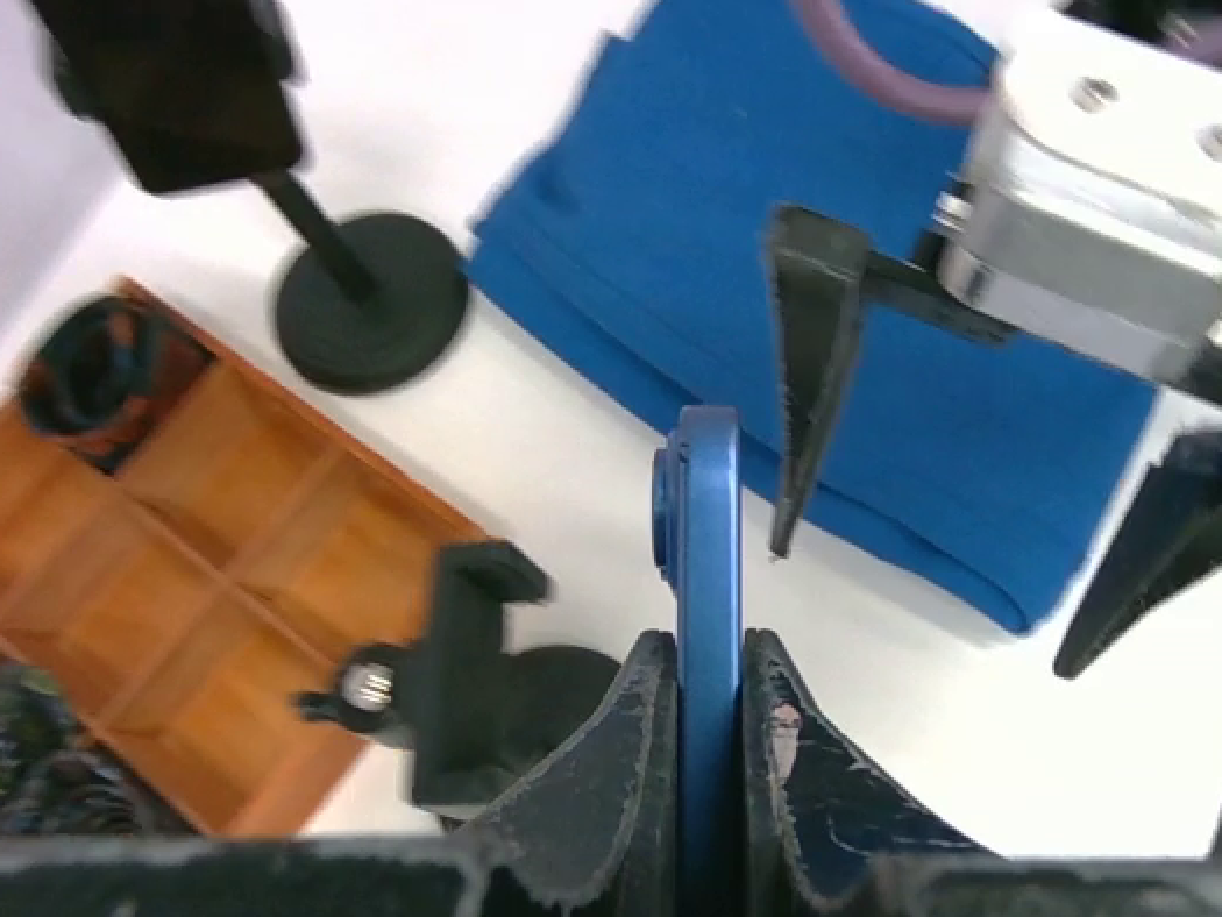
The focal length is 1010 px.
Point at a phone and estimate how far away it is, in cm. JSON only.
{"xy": [157, 22], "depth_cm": 34.7}
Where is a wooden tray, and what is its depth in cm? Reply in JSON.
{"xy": [47, 587], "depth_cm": 48.6}
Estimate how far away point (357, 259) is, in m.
0.528
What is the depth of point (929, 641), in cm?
47.3
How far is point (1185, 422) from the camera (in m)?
0.499
